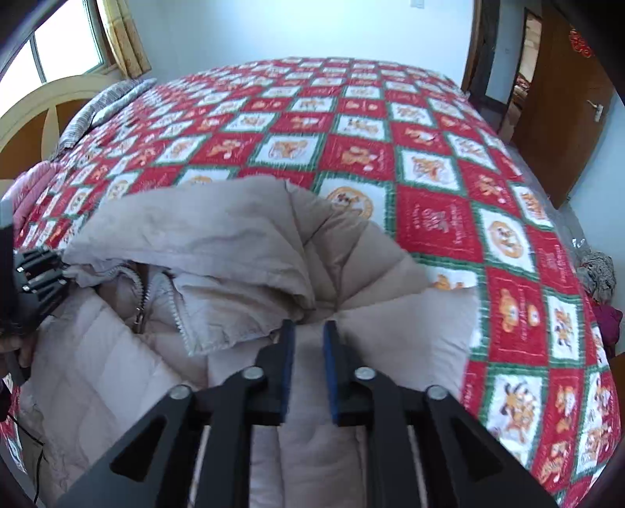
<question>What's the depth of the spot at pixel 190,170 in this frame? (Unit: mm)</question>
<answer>301 mm.</answer>
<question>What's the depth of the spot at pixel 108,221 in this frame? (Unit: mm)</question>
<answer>142 mm.</answer>
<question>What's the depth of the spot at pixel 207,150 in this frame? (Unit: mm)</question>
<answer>324 mm.</answer>
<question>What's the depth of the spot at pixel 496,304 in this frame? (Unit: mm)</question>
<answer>171 mm.</answer>
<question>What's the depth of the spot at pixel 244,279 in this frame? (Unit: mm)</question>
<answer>131 mm.</answer>
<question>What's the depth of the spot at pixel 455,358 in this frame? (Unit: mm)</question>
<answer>100 mm.</answer>
